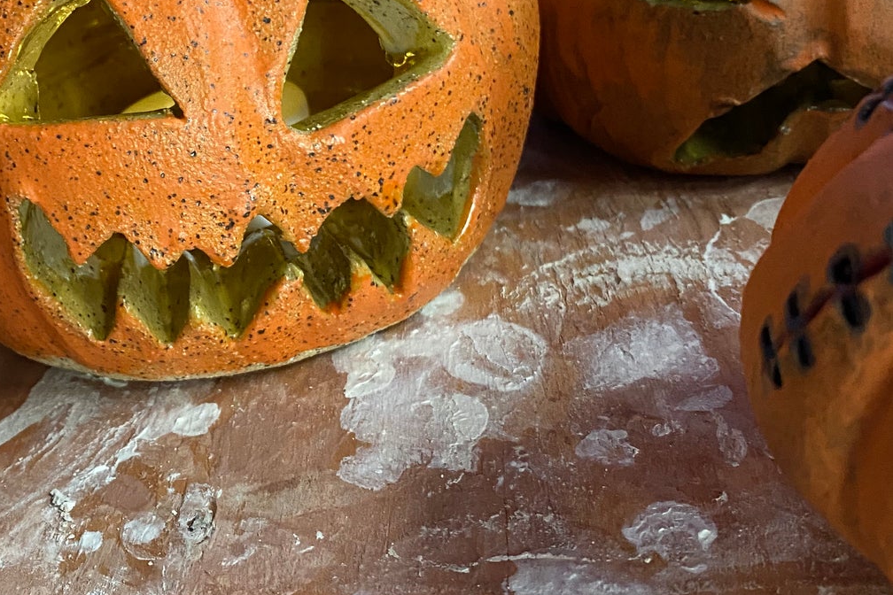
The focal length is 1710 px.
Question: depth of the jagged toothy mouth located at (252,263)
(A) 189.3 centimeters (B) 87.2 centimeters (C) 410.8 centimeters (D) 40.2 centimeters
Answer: D

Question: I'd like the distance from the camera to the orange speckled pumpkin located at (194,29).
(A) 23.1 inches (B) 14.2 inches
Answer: B

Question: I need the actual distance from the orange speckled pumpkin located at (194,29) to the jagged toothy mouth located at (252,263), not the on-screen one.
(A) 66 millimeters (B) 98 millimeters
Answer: A

